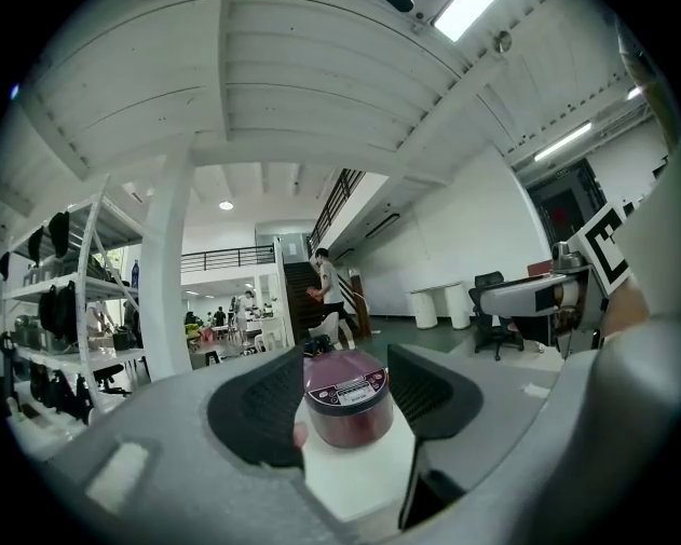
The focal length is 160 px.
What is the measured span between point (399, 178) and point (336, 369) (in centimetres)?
242.6

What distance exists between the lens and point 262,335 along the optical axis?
2.827 meters

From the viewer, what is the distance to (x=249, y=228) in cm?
625.1

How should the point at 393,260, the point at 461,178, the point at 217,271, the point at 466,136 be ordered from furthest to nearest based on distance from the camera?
the point at 217,271, the point at 393,260, the point at 461,178, the point at 466,136

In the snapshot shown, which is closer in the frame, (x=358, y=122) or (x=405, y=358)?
(x=405, y=358)

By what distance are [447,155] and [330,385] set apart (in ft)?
9.876

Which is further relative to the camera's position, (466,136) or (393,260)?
(393,260)

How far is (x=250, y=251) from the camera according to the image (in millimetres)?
6129

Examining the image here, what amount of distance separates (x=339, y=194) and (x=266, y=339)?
11.964 feet

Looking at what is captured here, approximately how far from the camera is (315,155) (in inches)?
56.72

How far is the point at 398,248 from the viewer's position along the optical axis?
3.789 m

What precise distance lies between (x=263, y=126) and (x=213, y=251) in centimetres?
609.1

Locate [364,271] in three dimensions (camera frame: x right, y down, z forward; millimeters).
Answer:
(799, -36, 5421)

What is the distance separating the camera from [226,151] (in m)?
1.095

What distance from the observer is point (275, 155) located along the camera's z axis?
4.340 ft

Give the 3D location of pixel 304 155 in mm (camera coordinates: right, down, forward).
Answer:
(-366, -1182, 1414)

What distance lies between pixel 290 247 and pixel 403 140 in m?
6.019

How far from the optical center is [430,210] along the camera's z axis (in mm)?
2811

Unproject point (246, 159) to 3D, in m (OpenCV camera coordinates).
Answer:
(-0.921, -1.097, 1.257)

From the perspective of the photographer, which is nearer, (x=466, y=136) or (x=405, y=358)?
(x=405, y=358)

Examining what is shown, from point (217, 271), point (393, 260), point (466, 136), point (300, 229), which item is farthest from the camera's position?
point (300, 229)

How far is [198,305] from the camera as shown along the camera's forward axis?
5239 millimetres

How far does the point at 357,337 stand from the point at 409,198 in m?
3.106
